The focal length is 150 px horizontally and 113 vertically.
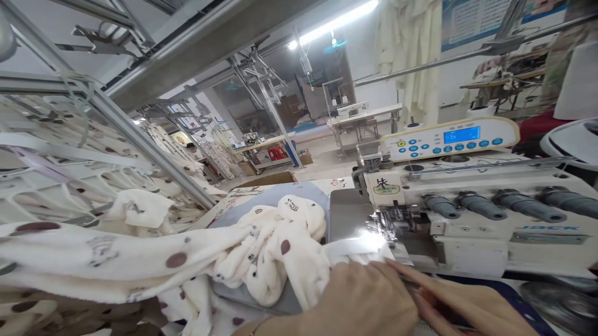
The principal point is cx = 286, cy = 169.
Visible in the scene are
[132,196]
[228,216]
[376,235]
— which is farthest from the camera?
[228,216]

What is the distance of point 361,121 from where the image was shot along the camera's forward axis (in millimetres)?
2265

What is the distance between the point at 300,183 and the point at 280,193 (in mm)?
123

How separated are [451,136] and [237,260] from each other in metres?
0.479

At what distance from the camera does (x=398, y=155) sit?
0.256m

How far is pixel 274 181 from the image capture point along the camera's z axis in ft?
3.946

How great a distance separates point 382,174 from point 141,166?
1.862 feet

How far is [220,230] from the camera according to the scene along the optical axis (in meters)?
0.354

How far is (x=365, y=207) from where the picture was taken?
0.766 ft

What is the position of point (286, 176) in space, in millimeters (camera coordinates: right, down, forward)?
(2, 86, 1272)

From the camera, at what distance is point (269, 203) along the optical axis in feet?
2.025

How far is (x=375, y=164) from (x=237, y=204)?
2.166 feet

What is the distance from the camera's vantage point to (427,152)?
0.794 feet

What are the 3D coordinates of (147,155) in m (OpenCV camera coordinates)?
(-0.574, -0.074, 0.606)

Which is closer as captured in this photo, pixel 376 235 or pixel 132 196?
pixel 376 235

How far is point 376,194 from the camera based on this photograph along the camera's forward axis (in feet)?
0.728

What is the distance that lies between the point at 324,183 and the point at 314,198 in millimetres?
138

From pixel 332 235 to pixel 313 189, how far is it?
35.0cm

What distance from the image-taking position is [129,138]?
1.868ft

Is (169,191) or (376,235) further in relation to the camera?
(169,191)

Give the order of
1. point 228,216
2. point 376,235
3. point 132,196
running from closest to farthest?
1. point 376,235
2. point 132,196
3. point 228,216

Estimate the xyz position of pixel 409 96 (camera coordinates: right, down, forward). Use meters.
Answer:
(0.675, -0.525, 0.804)
